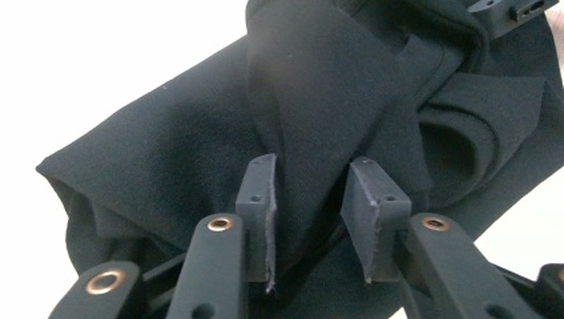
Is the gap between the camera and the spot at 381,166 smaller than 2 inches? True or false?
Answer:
False
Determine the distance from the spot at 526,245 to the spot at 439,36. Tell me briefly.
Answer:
Roughly 4.4 inches in a straight line.
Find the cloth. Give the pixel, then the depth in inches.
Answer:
313,120, 3.8 inches
